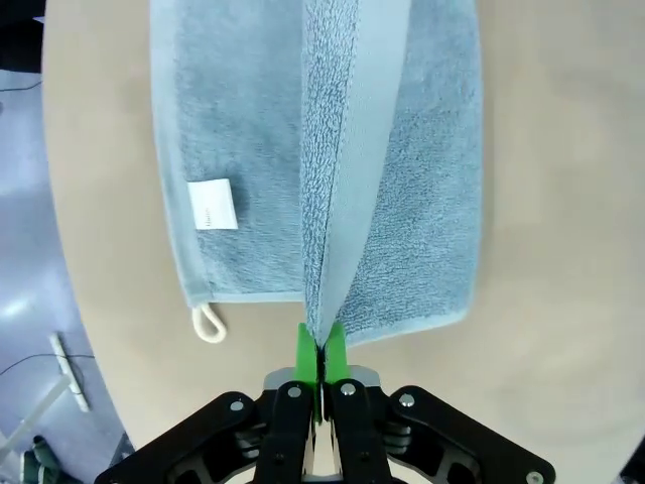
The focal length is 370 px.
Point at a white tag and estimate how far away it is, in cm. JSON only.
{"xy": [212, 199], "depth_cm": 22.2}
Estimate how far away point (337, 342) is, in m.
0.132
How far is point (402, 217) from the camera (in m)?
0.206
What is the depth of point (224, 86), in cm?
19.8
